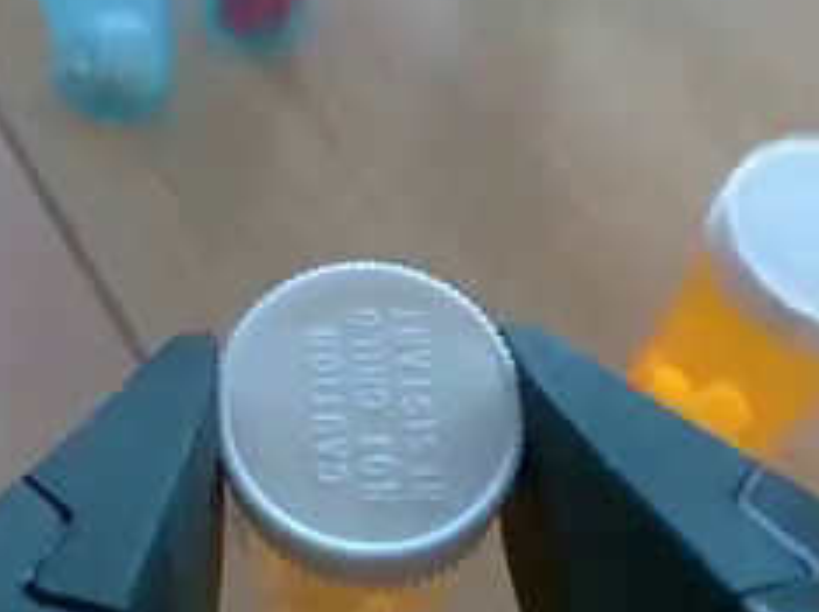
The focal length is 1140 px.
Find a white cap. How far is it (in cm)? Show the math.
Location: (369, 403)
Opposite edges: (371, 264), (371, 585)
Span in the image = 585 - 264 = 321 px
Physical span ≈ 2.7 cm
Depth = focal length × physical span / span in the image = 1140 × 2.7 / 321 = 9.6 cm
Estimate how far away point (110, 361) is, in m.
0.339
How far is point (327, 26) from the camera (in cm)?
22.2
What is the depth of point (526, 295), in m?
0.189
